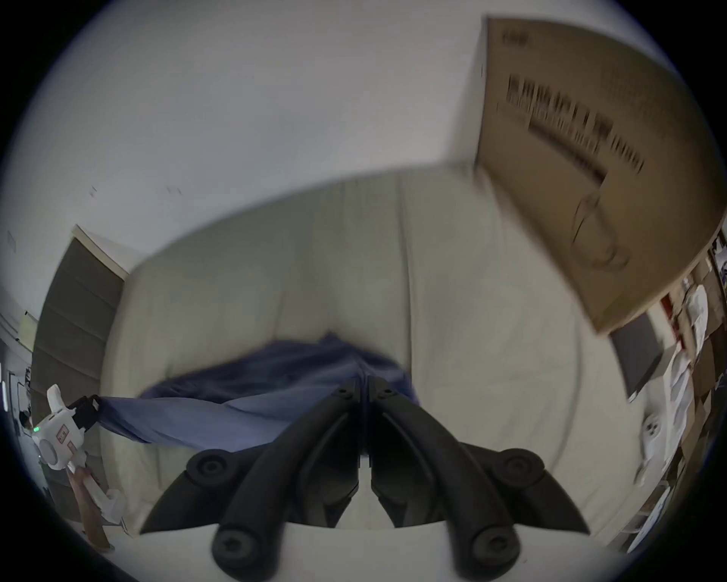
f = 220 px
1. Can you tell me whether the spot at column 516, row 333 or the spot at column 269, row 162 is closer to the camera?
spot at column 516, row 333
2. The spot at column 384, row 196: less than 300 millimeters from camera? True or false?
False.
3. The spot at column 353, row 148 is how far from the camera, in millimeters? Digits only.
486
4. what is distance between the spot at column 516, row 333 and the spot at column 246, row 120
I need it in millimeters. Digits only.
697
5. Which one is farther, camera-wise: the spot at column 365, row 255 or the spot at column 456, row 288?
spot at column 365, row 255
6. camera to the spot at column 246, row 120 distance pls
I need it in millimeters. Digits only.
354
